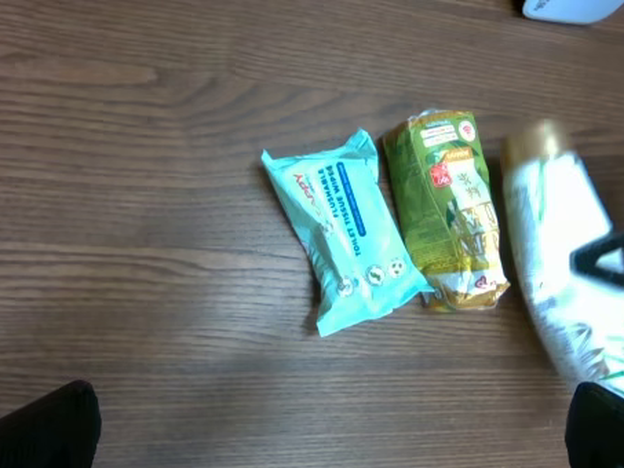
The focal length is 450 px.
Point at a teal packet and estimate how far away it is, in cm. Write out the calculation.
Location: (325, 181)
Endpoints: (322, 151), (377, 317)
Span in the image = sqrt((377 - 322)^2 + (317 - 151)^2) = 175 px
Real span ≈ 11.3 cm
Depth = focal length * real span / span in the image = 450 * 11.3 / 175 = 29.1 cm
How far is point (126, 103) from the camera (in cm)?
29.4
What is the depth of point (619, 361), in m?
0.295
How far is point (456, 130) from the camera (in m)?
0.297
